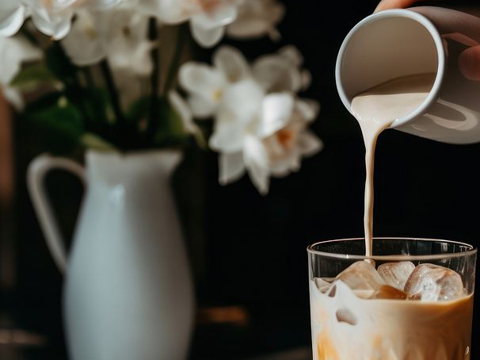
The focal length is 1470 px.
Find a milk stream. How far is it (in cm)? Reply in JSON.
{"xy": [380, 119], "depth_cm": 72.5}
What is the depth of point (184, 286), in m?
0.94
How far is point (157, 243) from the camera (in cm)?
92.4
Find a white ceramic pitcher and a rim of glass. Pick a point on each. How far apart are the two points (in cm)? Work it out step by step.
White ceramic pitcher: at (123, 274), depth ≈ 91.3 cm
Rim of glass: at (392, 257), depth ≈ 67.6 cm
Offset across the image ≈ 16.9 cm
Depth offset = 91.3 - 67.6 = 23.7 cm
Total distance = √(offset across the image² + depth offset²) = √(16.9² + 23.7²) = 29.1 cm
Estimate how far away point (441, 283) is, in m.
0.69
